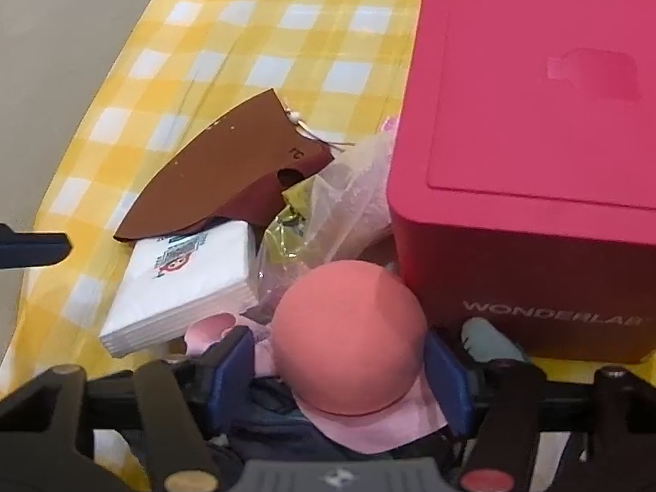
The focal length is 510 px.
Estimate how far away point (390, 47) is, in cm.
31.7
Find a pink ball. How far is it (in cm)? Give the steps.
Pixel: (347, 329)
Edge pixels: (337, 413), (357, 260)
Span in pixels = sqrt((357 - 337)**2 + (413 - 260)**2) = 154 px
Physical span ~ 4.8 cm
Distance = focal length * physical span / span in pixels = 510 * 4.8 / 154 = 15.9 cm
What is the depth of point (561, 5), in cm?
14.9
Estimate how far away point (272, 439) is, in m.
0.149
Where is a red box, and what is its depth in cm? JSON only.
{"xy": [582, 192], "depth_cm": 11.5}
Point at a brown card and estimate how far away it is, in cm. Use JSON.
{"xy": [234, 170], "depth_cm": 27.5}
